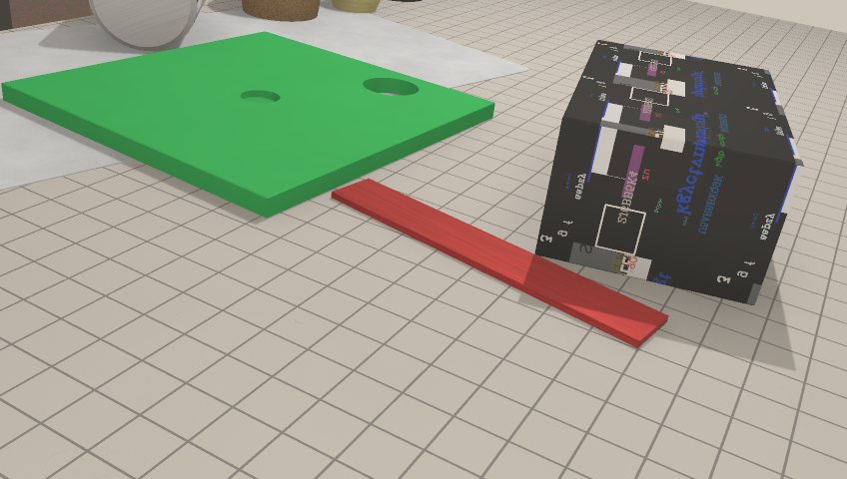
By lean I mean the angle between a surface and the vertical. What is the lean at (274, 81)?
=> 90 degrees.
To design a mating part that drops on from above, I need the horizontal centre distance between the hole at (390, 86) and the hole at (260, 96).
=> 93 millimeters.
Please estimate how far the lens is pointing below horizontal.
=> 28 degrees.
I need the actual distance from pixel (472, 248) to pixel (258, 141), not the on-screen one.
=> 140 millimeters.
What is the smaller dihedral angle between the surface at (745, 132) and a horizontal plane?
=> 0 degrees.
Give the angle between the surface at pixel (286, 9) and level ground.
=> 83 degrees.
